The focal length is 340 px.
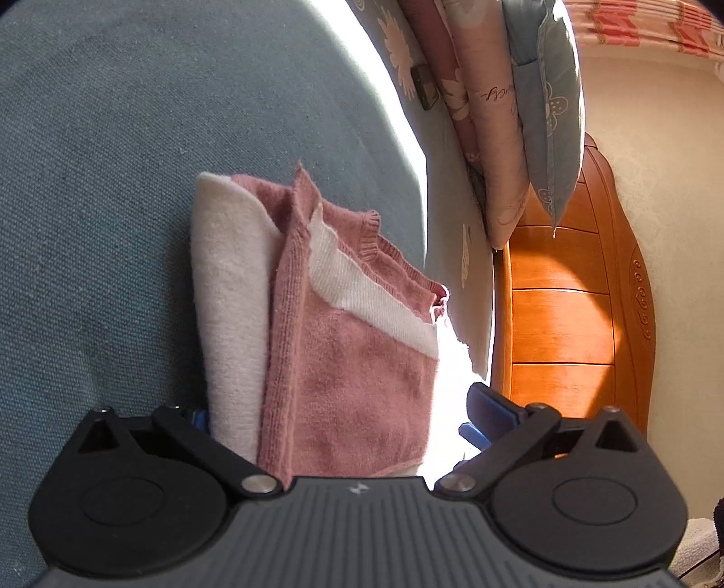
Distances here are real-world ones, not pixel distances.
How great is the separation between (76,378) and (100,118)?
0.09 m

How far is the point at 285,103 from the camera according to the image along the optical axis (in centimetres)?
17.1

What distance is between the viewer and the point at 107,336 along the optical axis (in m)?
0.09

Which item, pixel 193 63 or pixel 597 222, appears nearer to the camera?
pixel 193 63

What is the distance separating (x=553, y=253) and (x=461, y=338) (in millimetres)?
748

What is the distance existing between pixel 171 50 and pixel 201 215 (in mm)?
84

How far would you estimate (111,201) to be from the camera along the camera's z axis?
9.0cm

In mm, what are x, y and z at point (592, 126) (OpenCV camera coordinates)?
(1224, -940, 1268)

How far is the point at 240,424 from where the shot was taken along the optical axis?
0.12 meters

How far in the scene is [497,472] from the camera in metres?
0.06

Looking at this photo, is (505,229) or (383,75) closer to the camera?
(383,75)

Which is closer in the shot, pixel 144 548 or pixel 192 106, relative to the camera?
pixel 144 548

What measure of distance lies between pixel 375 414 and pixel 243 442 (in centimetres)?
13.8

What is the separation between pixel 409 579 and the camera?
0.126 ft

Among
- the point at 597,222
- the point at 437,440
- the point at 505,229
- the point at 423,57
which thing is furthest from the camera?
the point at 597,222

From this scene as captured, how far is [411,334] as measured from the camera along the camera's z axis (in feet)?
0.96

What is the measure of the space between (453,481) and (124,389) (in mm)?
106

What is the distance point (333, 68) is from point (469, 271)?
540 mm

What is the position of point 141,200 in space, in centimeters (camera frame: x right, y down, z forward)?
(-7.9, -3.9, 10.1)

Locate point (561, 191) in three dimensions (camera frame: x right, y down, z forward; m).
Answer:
(0.541, -0.308, 0.748)

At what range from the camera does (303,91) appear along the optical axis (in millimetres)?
186

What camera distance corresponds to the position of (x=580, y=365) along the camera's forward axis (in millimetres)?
925

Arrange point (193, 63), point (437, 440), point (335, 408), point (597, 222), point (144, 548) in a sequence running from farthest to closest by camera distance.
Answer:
1. point (597, 222)
2. point (437, 440)
3. point (335, 408)
4. point (193, 63)
5. point (144, 548)
